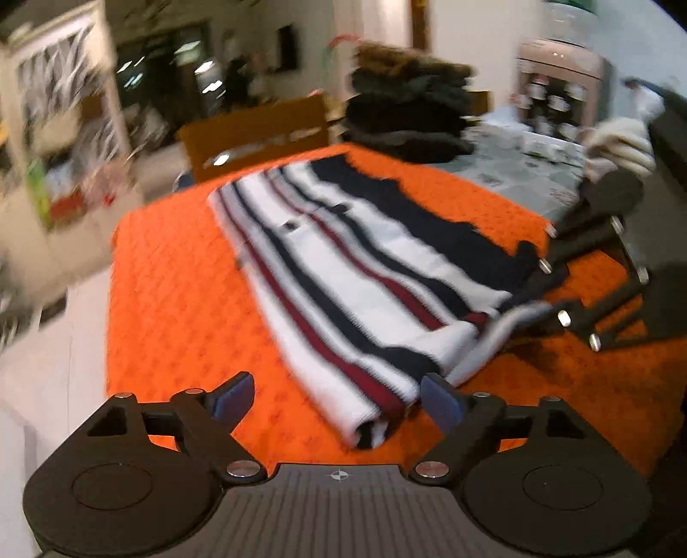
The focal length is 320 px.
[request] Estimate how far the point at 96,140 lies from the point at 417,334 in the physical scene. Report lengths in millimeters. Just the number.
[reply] 2686
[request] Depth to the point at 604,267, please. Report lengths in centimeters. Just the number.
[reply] 32.3
